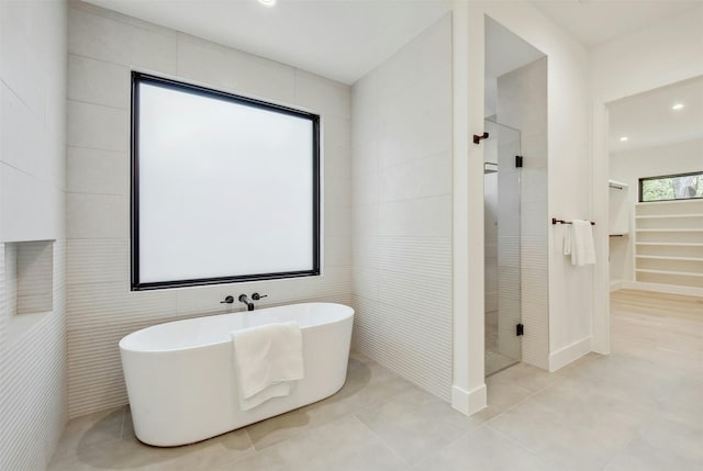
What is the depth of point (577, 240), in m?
2.598
